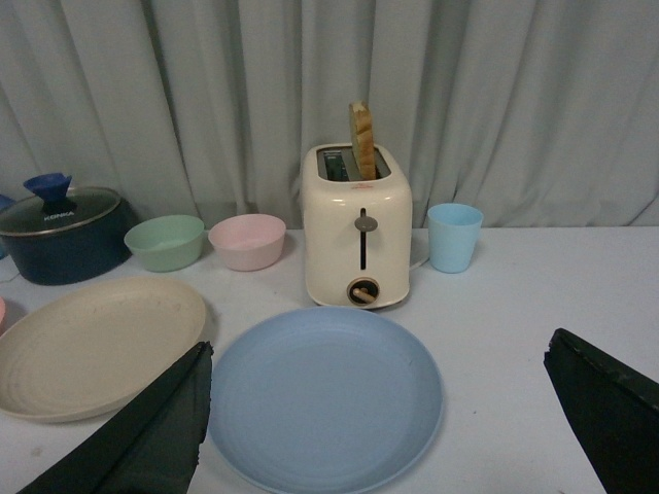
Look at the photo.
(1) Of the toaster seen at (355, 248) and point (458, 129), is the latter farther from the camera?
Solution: Yes.
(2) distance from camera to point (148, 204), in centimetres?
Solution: 69.2 centimetres.
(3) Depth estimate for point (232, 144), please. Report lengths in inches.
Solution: 24.4 inches.
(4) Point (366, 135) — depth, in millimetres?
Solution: 502 millimetres.
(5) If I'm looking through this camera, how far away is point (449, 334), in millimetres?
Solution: 490 millimetres.
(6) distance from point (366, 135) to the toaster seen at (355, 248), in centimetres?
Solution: 14.3 centimetres.
